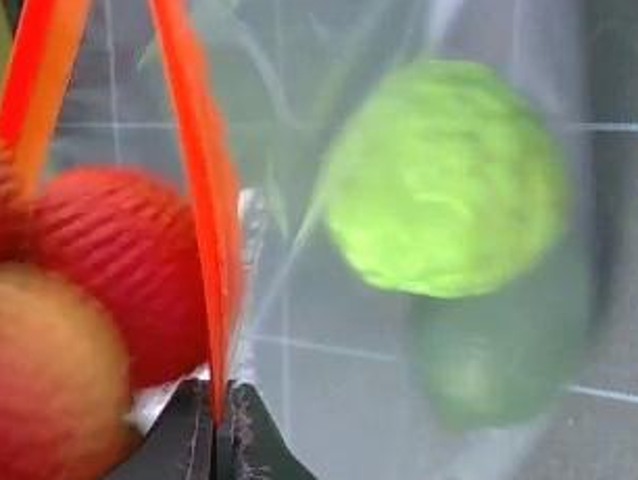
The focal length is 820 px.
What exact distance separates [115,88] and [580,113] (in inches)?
9.32

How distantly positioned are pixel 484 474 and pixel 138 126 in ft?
0.810

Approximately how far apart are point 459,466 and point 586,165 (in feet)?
0.480

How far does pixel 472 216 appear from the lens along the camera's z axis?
31.9 centimetres

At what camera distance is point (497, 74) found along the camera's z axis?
339mm

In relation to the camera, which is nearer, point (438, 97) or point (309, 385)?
point (438, 97)

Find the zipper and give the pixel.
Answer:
(186, 109)

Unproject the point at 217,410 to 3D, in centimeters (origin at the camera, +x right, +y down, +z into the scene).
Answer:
(-1.5, 2.6, 12.1)

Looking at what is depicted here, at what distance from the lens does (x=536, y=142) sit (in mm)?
329

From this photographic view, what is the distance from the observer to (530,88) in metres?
0.336

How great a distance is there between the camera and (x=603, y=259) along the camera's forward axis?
335 mm

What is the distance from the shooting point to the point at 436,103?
33.5 centimetres

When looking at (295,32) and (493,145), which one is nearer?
(493,145)

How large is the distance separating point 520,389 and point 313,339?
100 mm

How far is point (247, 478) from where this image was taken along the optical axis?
0.307 feet

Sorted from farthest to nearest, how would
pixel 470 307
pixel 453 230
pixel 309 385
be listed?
pixel 309 385
pixel 470 307
pixel 453 230

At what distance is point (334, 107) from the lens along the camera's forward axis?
35.7cm

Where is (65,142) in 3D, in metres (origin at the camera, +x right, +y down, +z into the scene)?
(-0.144, -0.055, 0.457)
